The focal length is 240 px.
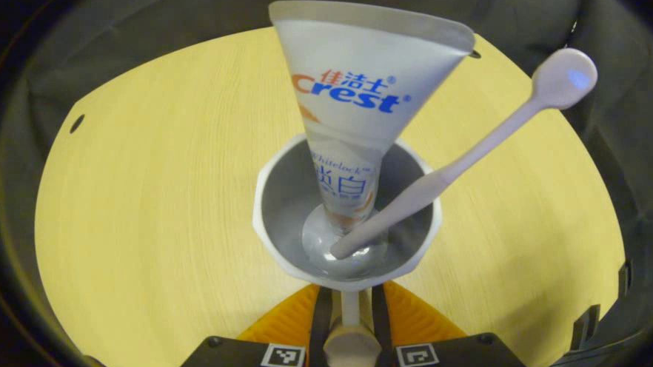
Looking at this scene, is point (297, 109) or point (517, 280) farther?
point (297, 109)

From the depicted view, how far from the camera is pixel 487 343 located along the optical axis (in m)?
0.05

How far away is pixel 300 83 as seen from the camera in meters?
0.07

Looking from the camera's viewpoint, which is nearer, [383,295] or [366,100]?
[366,100]

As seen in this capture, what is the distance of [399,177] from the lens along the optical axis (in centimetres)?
13.3

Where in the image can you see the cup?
(270,209)

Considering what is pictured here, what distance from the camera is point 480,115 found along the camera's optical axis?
0.28m

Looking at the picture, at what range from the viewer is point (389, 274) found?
0.313ft

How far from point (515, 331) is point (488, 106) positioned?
36.8 centimetres

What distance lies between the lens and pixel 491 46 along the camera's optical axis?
40.6cm

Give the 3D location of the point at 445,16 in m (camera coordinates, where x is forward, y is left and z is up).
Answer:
(0.394, -0.279, 0.481)

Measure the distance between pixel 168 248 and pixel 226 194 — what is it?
97mm

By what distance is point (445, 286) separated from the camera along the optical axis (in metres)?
0.19

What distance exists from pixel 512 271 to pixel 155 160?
0.46 meters

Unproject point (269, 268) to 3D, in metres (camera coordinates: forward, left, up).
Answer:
(0.199, 0.054, -0.086)

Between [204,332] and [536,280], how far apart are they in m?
0.37

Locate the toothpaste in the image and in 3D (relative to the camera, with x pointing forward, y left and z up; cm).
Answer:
(359,91), at (6.0, -0.9, 2.9)

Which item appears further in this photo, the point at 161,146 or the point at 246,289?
the point at 161,146

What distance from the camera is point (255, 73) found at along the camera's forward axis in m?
0.32
